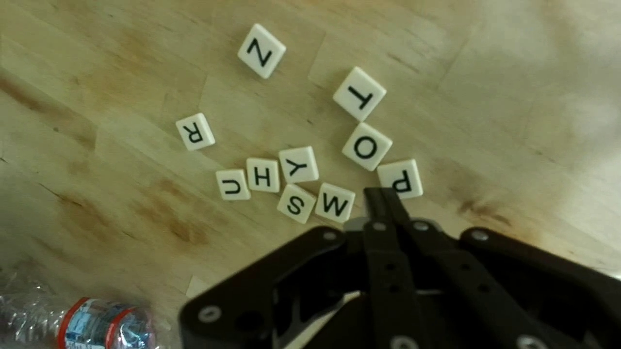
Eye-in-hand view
Reading the scene right to left like a line of text, which comes first, the lettered tile at column 262, row 50 or the partly hidden tile at column 398, row 173?
Answer:
The partly hidden tile
From the camera's view, which side of the lettered tile at column 262, row 50 should I push, right or left, to slide it toward the partly hidden tile at column 398, row 173?
Answer:
Left
Which of the lettered tile at column 262, row 50 or the partly hidden tile at column 398, row 173 sits with a smaller gap to the image's upper border?
Answer:
The lettered tile
